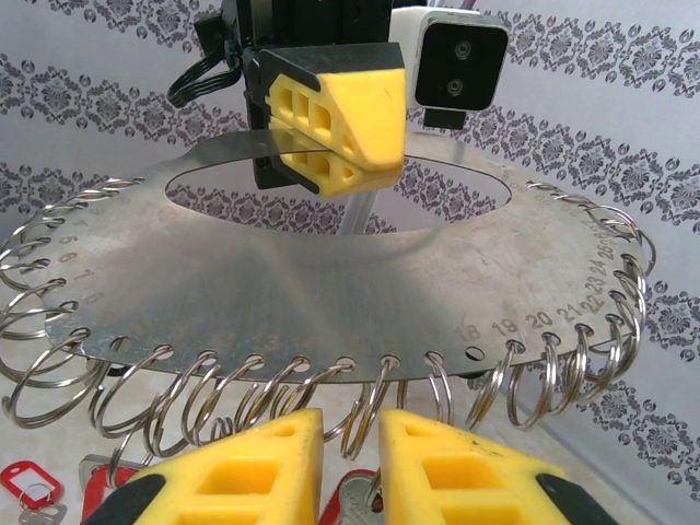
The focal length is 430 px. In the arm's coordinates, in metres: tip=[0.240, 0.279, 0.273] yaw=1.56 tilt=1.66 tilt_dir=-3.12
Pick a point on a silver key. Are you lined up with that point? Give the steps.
Silver key: pixel (57, 509)
Spot straight below the gripper: (353, 429)
Offset right in the image ≈ -0.138 m
Offset up in the image ≈ 0.149 m (as if seen from straight overhead; perspective puts the point's pixel below the landing spot)
Image right, in the arm's axes = (cos(yaw), sin(yaw)) = (cos(1.56), sin(1.56)) = (0.011, 1.000)
Image up, in the arm's axes = (-sin(yaw), cos(yaw)) = (-1.000, 0.011)
Move = offset right * image right + offset up * image up = -0.138 * (0.011, 1.000) + 0.149 * (-1.000, 0.011) = (-0.151, -0.136) m
Goal = tip + move = (0.240, 0.279) + (-0.151, -0.136) = (0.089, 0.143) m
Distance to move = sqrt((-0.151)^2 + (-0.136)^2) = 0.203 m
Lined up (within 0.02 m)? 0.203 >= 0.02, so no
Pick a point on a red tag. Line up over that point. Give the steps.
Red tag: pixel (23, 478)
Spot straight below the gripper: (353, 429)
Offset right in the image ≈ -0.172 m
Offset up in the image ≈ 0.164 m (as if seen from straight overhead; perspective puts the point's pixel below the landing spot)
Image right, in the arm's axes = (cos(yaw), sin(yaw)) = (cos(1.56), sin(1.56)) = (0.011, 1.000)
Image up, in the arm's axes = (-sin(yaw), cos(yaw)) = (-1.000, 0.011)
Move = offset right * image right + offset up * image up = -0.172 * (0.011, 1.000) + 0.164 * (-1.000, 0.011) = (-0.166, -0.170) m
Goal = tip + move = (0.240, 0.279) + (-0.166, -0.170) = (0.074, 0.109) m
Distance to move = sqrt((-0.166)^2 + (-0.170)^2) = 0.238 m
Lined up already (within 0.02 m)? 0.238 >= 0.02, so no
